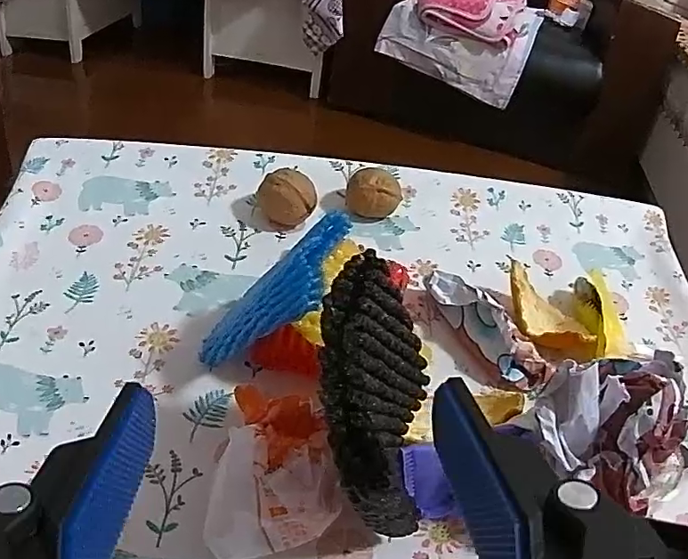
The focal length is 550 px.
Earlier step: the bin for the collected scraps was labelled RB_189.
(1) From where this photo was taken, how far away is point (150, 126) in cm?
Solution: 139.8 centimeters
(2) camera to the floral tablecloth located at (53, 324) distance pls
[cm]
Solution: 26.6 centimeters
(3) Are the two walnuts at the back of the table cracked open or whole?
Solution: Whole and uncracked
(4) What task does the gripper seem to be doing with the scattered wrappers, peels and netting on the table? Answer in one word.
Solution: Cleaning
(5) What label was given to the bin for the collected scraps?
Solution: The bin was labelled RB_189.
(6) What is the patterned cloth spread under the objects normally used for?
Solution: It is normally used to cover and protect a table.
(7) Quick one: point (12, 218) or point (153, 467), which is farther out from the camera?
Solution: point (12, 218)
